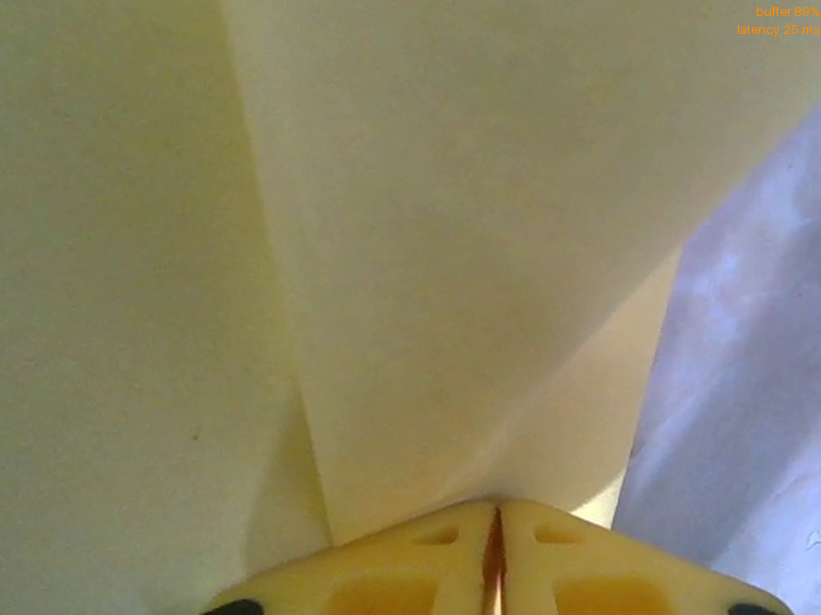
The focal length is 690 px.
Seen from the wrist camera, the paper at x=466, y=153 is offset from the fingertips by 0.3 cm left.
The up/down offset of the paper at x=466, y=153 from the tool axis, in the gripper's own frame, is 5.4 cm up.
